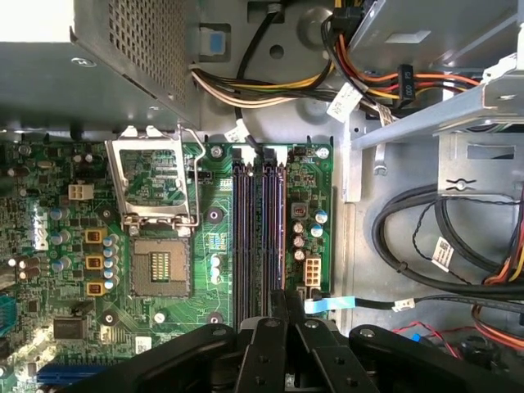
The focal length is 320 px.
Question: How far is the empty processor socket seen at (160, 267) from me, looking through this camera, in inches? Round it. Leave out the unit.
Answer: 9

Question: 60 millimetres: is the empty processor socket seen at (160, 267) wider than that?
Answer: no

